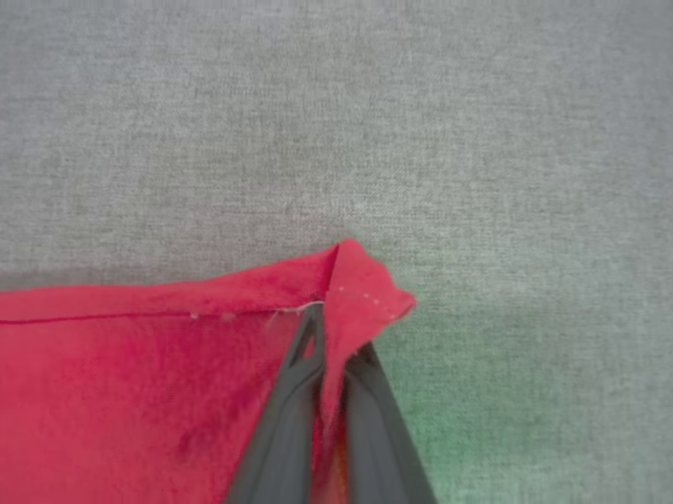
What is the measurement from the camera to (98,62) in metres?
0.138

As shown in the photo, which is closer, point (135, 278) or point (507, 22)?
point (135, 278)

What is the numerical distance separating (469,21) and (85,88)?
0.168 metres

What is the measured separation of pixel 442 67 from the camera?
0.149 metres

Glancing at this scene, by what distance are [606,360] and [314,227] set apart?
0.388 ft

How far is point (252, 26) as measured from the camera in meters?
0.147

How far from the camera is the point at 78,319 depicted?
0.113 metres

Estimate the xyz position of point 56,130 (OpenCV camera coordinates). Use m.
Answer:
(-0.110, -0.048, 0.129)

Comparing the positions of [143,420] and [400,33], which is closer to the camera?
[143,420]

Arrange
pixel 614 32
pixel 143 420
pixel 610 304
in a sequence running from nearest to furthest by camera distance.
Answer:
pixel 143 420 → pixel 610 304 → pixel 614 32

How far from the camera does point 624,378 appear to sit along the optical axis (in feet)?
0.424

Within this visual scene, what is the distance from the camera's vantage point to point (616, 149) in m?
0.148

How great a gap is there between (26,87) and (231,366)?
5.59 inches

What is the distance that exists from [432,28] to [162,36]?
0.117 metres

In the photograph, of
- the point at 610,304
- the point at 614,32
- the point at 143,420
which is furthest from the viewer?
the point at 614,32

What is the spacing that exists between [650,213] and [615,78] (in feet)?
0.212

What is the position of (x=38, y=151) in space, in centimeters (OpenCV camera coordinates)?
(-11.5, -3.9, 12.7)

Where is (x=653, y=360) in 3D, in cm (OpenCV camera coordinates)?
(11.9, 4.1, 13.2)

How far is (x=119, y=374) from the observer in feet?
0.368

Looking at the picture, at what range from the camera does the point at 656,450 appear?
12.6 cm

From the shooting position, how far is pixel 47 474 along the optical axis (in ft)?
0.345

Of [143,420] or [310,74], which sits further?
[310,74]
